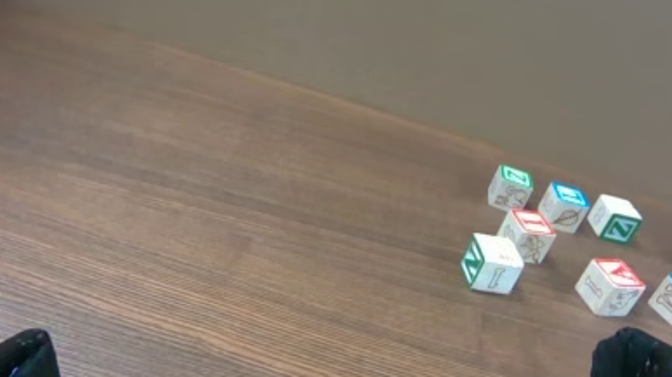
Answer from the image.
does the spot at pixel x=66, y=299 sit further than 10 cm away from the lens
Yes.

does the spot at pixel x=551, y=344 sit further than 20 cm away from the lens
Yes.

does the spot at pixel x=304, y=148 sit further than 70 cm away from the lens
No.

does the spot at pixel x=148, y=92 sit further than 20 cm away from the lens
Yes.

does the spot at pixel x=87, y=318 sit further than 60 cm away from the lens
No.

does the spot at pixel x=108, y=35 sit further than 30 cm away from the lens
Yes.

